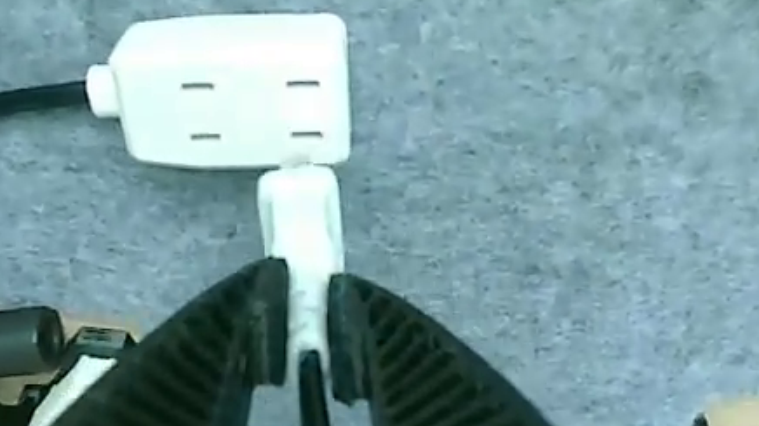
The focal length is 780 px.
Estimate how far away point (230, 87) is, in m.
0.161
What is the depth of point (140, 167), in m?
0.191
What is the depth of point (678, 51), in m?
0.182
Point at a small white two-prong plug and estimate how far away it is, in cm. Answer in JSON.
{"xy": [300, 226], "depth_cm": 14.2}
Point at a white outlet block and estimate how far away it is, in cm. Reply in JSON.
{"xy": [235, 91], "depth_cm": 16.1}
